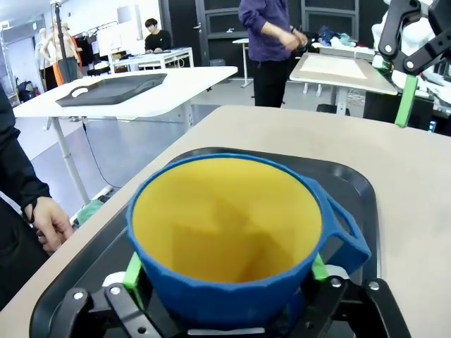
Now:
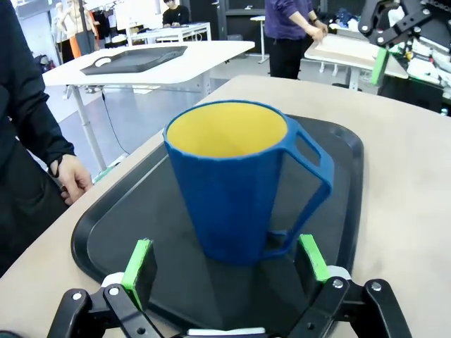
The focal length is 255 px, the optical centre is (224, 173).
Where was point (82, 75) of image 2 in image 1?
[58, 107]
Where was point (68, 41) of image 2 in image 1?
[51, 67]
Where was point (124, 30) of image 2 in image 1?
[106, 56]
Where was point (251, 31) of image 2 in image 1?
[233, 54]
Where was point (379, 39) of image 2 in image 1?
[408, 64]
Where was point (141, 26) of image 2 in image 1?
[124, 52]
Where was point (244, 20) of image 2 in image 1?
[227, 44]
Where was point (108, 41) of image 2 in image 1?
[91, 68]
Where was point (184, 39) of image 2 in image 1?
[166, 65]
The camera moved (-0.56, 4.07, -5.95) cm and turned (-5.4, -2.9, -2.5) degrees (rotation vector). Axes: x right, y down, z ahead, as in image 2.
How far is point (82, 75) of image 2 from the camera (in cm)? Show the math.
Same point in image 1: (58, 107)
Lens distortion: too large to triangulate
Estimated depth ≈ 89.8 cm
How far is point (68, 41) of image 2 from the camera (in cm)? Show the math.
Same point in image 1: (51, 67)
Lens distortion: too large to triangulate
Estimated depth ≈ 361.6 cm
